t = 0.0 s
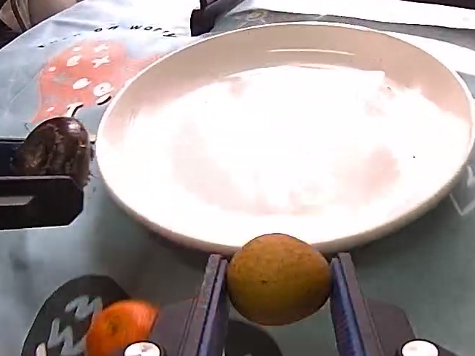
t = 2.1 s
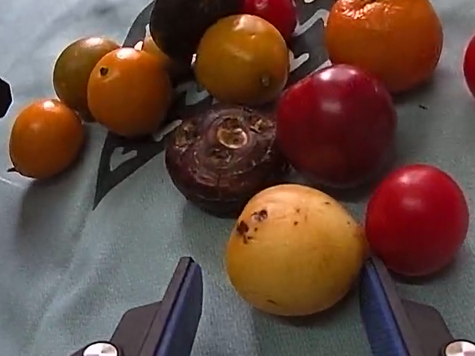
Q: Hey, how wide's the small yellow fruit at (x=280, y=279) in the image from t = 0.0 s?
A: Approximately 2.7cm
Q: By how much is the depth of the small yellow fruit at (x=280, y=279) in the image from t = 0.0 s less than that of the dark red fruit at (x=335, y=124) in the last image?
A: 2.6cm
